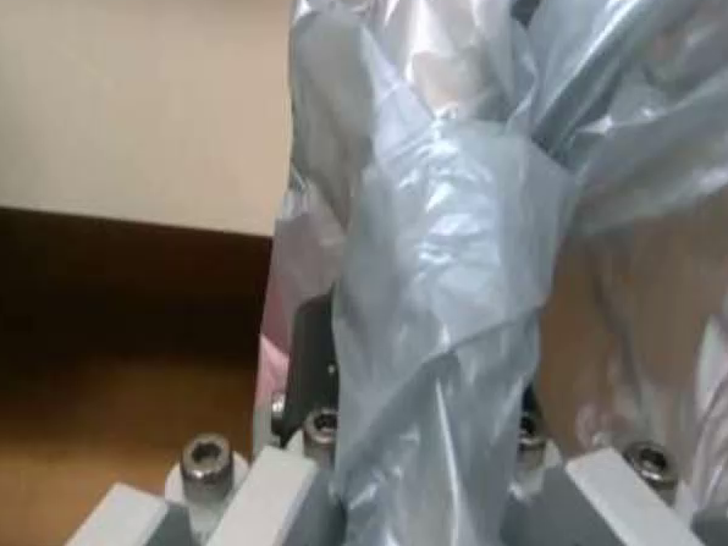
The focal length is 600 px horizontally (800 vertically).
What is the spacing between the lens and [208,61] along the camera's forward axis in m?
0.31

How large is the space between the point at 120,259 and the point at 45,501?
263 millimetres

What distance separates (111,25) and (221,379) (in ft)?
1.24

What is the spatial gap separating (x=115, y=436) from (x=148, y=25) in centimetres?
33.9

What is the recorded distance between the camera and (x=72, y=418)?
54.5 centimetres

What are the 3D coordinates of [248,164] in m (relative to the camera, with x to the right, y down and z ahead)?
(-0.065, -0.046, 0.334)

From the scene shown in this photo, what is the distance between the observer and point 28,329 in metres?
0.62

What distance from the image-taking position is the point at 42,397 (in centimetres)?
55.4

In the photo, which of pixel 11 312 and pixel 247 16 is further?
pixel 11 312

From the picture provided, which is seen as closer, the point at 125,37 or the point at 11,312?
the point at 125,37

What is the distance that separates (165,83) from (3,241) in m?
0.43

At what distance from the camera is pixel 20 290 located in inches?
26.03

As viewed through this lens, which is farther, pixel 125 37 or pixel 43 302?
pixel 43 302

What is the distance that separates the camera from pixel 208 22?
0.30m

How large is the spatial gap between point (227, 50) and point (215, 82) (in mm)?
14

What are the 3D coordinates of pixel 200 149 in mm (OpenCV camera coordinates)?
(-90, -51, 326)

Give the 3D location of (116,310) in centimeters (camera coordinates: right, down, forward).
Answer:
(-28.4, 3.3, 67.5)

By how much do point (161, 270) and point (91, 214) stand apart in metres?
0.39

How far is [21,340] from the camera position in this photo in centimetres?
60.6

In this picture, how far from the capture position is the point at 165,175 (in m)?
0.33

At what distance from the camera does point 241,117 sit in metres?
0.32
